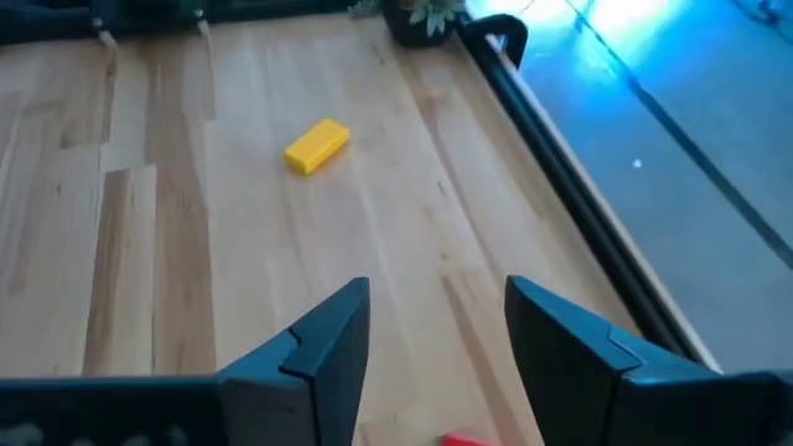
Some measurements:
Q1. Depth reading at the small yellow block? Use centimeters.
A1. Roughly 38.8 cm from the viewpoint.

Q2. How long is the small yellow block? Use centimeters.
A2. It measures roughly 6.5 cm.

